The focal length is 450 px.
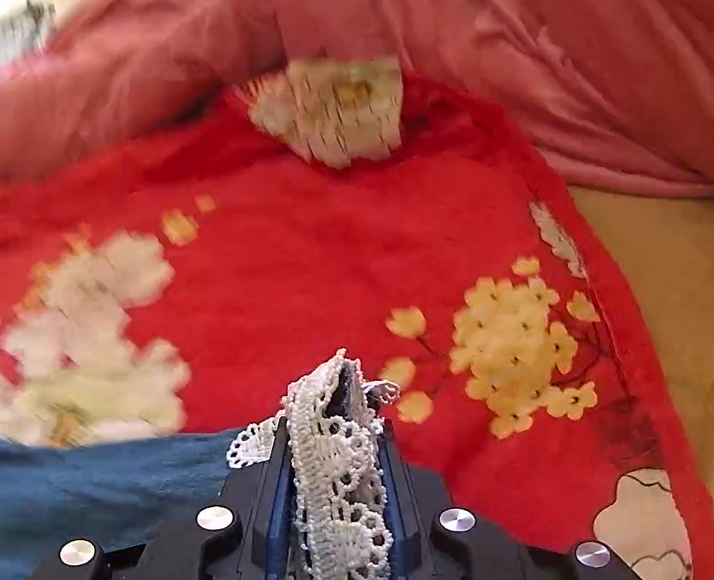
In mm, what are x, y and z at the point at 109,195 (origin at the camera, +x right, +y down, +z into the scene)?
(-288, -115, 461)

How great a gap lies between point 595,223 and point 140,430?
0.304m

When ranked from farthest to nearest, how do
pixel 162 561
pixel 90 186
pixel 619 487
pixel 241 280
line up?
1. pixel 90 186
2. pixel 241 280
3. pixel 619 487
4. pixel 162 561

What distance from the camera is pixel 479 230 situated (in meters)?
0.258

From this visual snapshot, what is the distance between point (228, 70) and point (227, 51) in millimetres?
23

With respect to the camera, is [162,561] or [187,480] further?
[187,480]

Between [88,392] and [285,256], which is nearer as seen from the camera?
[88,392]

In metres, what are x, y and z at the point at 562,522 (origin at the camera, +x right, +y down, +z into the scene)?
(0.070, 0.076, 0.124)

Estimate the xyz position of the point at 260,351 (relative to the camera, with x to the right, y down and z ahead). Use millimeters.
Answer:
(-51, 32, 231)

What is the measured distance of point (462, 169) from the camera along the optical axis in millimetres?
315

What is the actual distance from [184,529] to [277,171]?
14.13 inches

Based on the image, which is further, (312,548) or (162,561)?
(312,548)

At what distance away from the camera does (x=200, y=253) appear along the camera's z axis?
32.4 cm

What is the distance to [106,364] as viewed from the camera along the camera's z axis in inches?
9.83

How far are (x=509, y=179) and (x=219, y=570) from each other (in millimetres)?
295

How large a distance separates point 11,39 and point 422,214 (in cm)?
198.8

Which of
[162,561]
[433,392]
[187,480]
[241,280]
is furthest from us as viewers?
[241,280]

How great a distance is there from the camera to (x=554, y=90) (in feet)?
0.999

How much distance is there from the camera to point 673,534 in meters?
0.104

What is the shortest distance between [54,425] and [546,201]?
0.342m

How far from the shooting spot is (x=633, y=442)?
5.62 inches

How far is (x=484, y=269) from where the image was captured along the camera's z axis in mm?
231

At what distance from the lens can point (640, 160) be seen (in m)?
0.278
